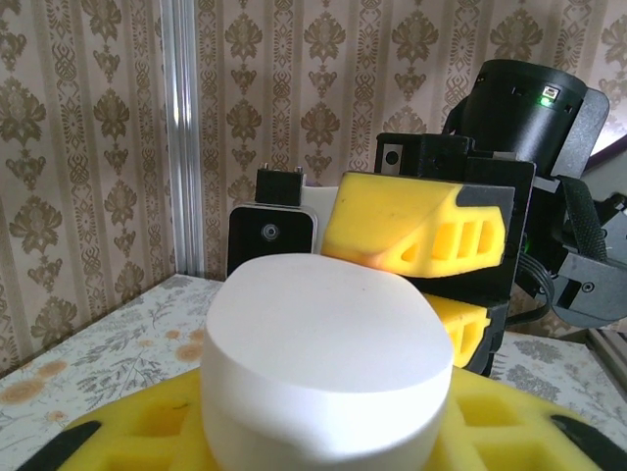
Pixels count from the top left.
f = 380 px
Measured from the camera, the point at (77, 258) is 53.8 cm away.
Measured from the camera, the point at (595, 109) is 20.6 cm away.
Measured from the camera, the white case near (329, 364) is 5.1 cm away.
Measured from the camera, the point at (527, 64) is 19.5 cm away.
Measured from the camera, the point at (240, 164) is 70.5 cm away.
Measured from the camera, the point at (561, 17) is 51.7 cm away.
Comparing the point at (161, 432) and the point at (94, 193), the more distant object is the point at (94, 193).
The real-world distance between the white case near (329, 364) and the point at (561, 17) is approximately 65.5 cm.
